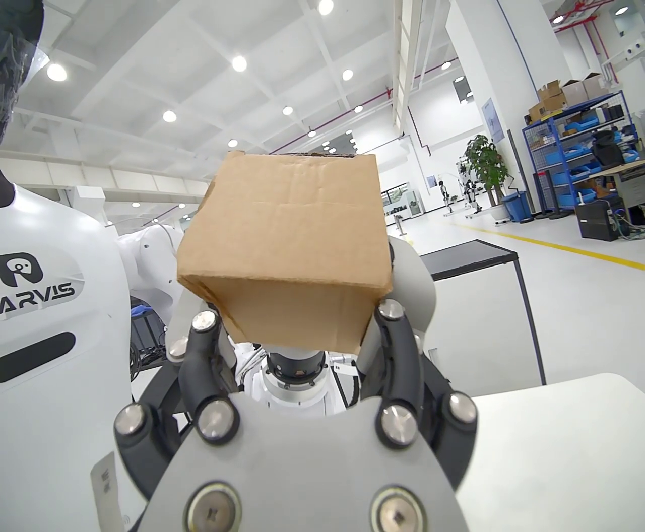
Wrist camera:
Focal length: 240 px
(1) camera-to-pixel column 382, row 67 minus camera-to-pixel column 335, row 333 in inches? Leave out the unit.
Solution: 220.0
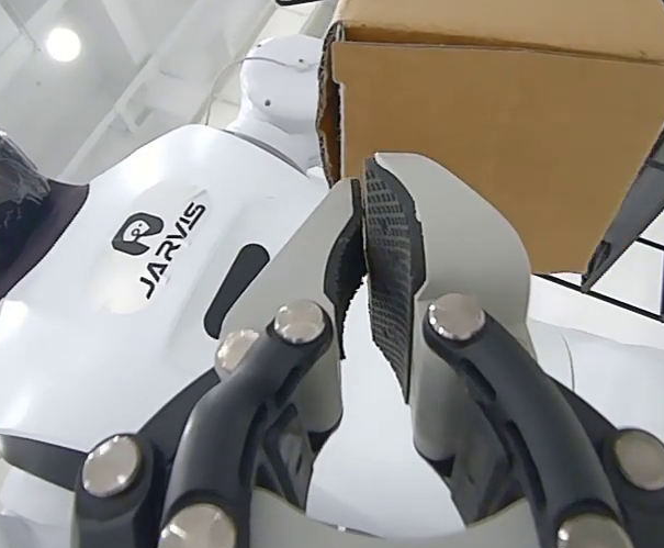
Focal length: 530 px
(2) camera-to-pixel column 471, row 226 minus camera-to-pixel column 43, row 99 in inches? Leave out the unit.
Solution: -169.3
